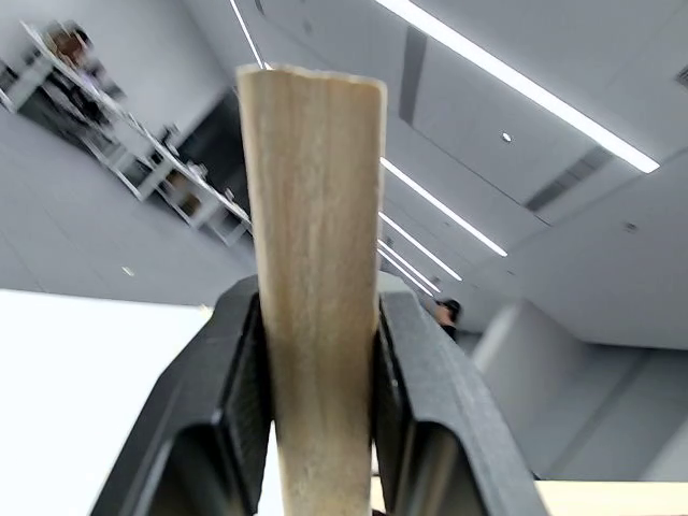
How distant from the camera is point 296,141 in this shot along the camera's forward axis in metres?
0.059

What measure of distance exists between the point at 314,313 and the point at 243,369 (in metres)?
0.017

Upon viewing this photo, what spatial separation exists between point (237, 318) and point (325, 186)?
1.32 inches

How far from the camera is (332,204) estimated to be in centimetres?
6.2

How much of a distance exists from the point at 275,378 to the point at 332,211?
3.9 cm

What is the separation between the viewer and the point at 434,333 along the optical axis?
0.066m

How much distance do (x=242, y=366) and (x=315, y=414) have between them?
24 mm

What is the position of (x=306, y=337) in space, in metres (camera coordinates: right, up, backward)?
(-0.007, -0.014, -0.068)

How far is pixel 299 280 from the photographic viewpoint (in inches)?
2.54

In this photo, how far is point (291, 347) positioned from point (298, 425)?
0.021 metres

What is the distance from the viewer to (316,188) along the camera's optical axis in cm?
6.1

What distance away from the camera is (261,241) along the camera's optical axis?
64mm

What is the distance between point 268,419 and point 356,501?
0.111 feet

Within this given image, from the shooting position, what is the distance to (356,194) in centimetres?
6.2

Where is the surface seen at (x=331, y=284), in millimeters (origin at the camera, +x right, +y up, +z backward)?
(-2, -3, -65)

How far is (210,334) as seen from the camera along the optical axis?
0.066m

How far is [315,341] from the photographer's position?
68mm

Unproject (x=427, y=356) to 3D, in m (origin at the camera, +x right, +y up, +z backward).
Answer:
(0.016, -0.016, -0.060)
